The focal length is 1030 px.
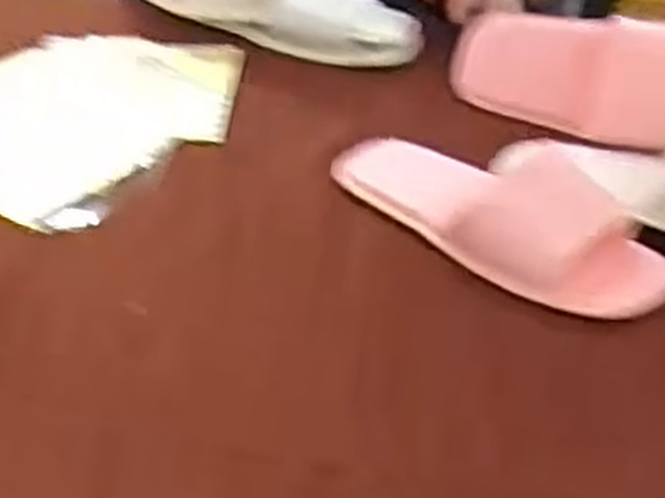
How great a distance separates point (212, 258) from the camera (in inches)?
26.60

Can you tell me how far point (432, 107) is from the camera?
0.867 metres

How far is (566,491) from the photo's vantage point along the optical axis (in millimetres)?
519

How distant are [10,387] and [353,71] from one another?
0.463 meters

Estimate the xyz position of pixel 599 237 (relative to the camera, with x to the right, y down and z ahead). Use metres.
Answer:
(0.170, -0.006, 0.686)

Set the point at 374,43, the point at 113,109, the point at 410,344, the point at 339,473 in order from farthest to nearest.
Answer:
the point at 374,43, the point at 113,109, the point at 410,344, the point at 339,473

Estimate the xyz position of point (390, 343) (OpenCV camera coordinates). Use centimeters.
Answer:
(3.5, 5.8, 63.6)

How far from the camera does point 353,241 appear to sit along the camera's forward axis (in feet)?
2.315

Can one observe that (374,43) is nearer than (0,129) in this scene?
No

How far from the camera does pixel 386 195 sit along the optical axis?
73.0 cm

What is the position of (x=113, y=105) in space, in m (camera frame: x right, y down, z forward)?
(-0.173, -0.113, 0.809)

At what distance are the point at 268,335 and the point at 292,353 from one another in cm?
2.2

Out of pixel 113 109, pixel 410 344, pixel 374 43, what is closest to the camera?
pixel 410 344

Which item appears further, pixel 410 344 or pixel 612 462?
pixel 410 344

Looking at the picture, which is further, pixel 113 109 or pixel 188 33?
pixel 188 33

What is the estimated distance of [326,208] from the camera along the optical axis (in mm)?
731

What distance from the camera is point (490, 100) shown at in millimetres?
855

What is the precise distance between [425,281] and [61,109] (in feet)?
1.055

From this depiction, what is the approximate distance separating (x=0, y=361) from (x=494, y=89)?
18.24 inches

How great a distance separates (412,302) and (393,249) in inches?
2.02

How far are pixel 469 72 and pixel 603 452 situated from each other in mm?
397

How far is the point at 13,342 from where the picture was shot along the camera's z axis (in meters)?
0.584

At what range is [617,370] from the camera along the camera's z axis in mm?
619
